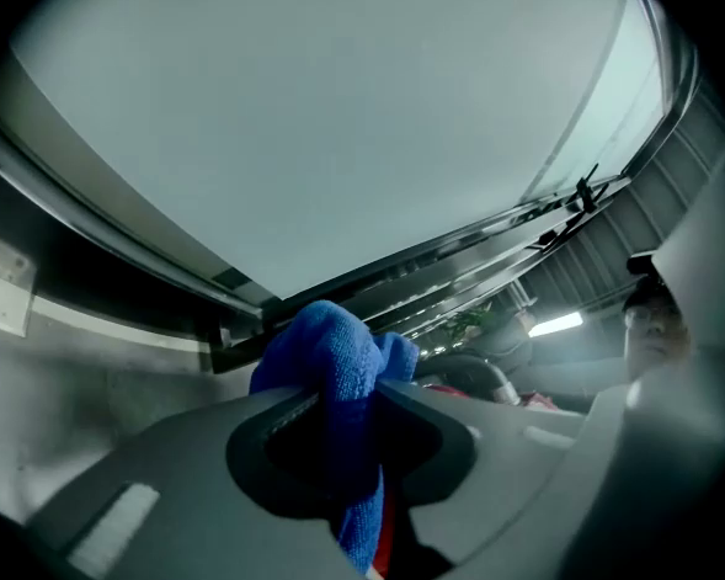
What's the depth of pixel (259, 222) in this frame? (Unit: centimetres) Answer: 16.3 cm
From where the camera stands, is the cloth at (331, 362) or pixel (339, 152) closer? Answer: The cloth at (331, 362)
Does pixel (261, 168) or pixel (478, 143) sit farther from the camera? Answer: Pixel (478, 143)
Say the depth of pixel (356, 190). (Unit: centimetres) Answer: 17.6 cm
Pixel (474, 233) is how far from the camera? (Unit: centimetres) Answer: 33.4 cm
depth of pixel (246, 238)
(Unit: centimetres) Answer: 17.2 cm
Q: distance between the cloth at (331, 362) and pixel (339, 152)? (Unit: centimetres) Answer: 15.7 cm
